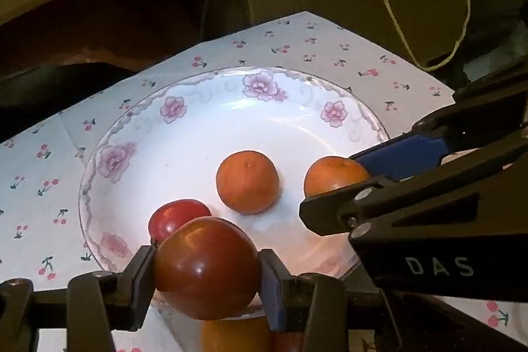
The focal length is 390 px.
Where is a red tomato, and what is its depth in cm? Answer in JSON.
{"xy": [178, 212], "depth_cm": 19.5}
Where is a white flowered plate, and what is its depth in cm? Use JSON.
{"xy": [164, 151], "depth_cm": 26.1}
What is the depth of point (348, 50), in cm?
32.4
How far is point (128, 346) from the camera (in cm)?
18.2
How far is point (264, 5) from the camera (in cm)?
37.6
